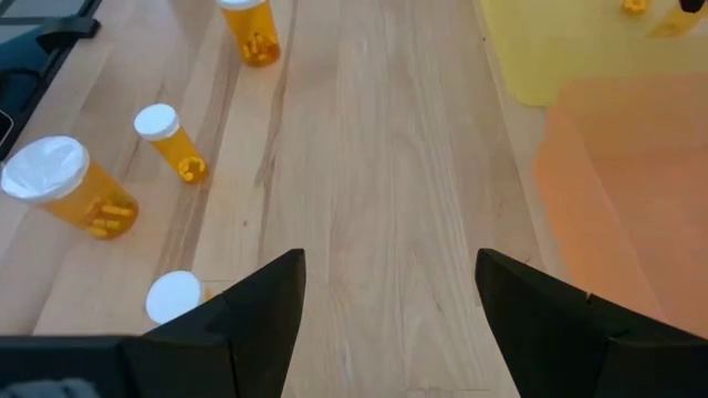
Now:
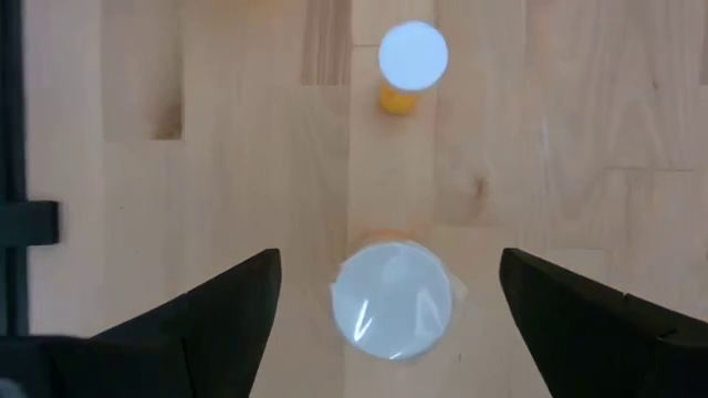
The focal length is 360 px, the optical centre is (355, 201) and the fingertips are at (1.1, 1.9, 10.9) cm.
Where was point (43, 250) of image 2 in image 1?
out of view
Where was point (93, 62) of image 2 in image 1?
out of view
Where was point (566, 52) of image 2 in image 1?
[363, 282]
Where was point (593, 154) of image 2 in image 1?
[393, 375]
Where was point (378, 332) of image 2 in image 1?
out of view
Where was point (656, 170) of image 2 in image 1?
[455, 390]
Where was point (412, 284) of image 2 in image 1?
out of view
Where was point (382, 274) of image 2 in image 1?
out of view
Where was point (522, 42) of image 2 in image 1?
[327, 275]
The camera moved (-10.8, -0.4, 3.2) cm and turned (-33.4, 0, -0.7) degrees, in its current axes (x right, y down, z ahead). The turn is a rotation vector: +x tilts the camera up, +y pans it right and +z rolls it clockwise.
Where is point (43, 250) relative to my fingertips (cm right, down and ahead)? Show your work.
In image 1: out of view, so can't triangulate
Depth by eye: about 20.6 cm
Right of the camera: about -18.1 cm
Down from the camera: about 2.9 cm
From the fingertips = (right, down, depth) - fingertips = (-18.1, 2.9, 20.6) - (1.1, 1.9, 10.9) = (-19.2, 1.0, 9.7) cm
Between the fingers? no
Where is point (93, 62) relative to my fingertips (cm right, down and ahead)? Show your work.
In image 1: out of view, so can't triangulate
Depth by eye: about 20.1 cm
Right of the camera: about -14.8 cm
Down from the camera: about -7.9 cm
From the fingertips = (right, down, depth) - fingertips = (-14.8, -7.9, 20.1) - (1.1, 1.9, 10.9) = (-15.9, -9.8, 9.2) cm
Between the fingers? no
